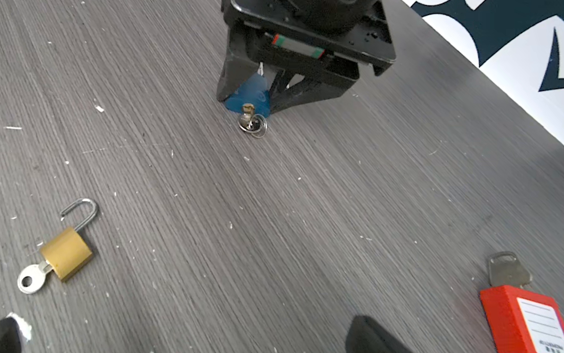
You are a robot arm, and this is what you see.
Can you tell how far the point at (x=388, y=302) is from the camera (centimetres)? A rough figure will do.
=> 26 centimeters
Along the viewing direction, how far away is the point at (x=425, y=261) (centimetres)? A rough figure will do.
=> 29 centimeters
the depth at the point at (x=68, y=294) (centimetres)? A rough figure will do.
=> 16 centimeters
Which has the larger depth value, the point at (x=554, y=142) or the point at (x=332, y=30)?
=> the point at (x=554, y=142)
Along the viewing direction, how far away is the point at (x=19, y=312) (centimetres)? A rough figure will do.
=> 15 centimeters
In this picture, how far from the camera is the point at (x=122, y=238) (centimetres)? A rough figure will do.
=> 19 centimeters
